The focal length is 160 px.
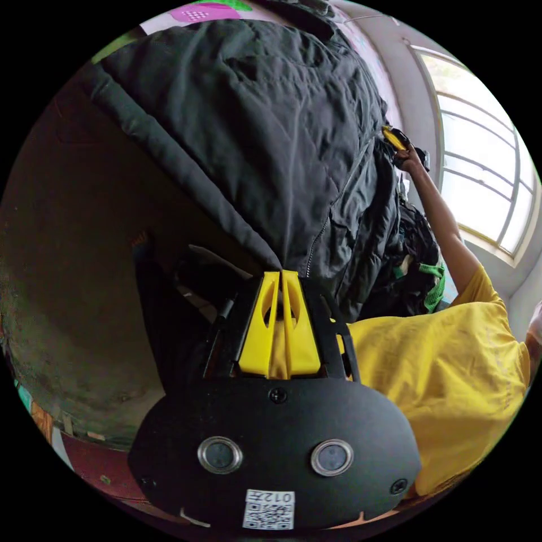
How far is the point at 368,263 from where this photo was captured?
0.39 m

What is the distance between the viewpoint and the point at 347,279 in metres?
0.38

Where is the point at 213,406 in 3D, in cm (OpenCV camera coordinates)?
(-2.0, 4.6, 4.2)

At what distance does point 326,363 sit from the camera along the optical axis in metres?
0.06

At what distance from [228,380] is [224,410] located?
11 mm

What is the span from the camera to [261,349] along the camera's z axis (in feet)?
0.23

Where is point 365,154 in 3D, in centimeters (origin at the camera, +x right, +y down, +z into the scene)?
(24.3, -31.5, 30.0)

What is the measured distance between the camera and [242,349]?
0.07m

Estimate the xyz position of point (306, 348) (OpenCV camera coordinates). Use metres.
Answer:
(0.016, 0.034, 0.069)

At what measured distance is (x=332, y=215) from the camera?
0.28m

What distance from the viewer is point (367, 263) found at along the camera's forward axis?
389 mm

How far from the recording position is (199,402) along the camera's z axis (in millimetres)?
42

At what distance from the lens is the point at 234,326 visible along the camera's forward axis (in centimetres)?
7.8
